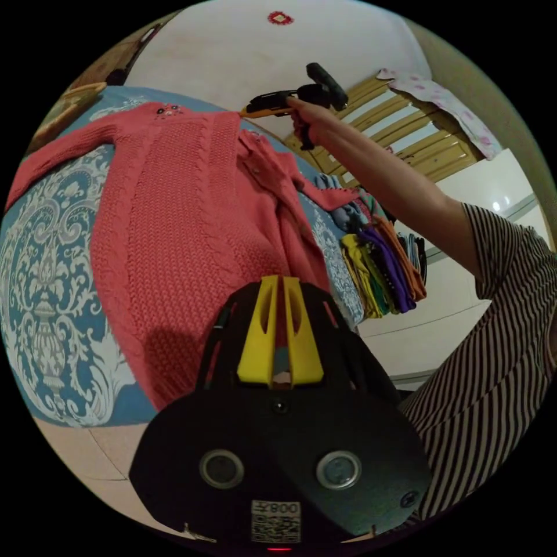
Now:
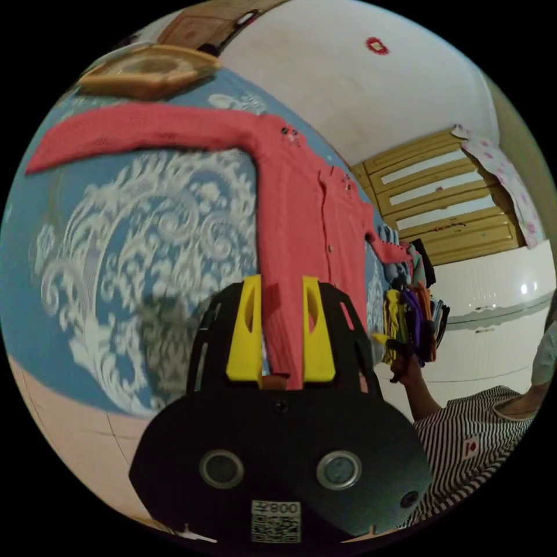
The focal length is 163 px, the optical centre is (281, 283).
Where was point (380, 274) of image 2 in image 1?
[327, 222]
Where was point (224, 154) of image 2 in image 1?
[90, 153]
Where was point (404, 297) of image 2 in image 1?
[363, 237]
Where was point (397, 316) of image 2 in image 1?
[363, 261]
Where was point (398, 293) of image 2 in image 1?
[355, 236]
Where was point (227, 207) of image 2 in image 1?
[84, 195]
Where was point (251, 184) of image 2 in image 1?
[111, 166]
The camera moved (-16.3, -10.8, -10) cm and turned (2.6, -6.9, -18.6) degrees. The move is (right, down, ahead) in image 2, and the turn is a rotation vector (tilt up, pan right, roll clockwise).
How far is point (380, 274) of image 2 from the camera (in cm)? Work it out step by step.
In image 1: (327, 222)
Lens distortion: too large to triangulate
Depth ≈ 78.8 cm
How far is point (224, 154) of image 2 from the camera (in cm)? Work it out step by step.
In image 1: (90, 153)
Lens distortion: too large to triangulate
Depth ≈ 26.5 cm
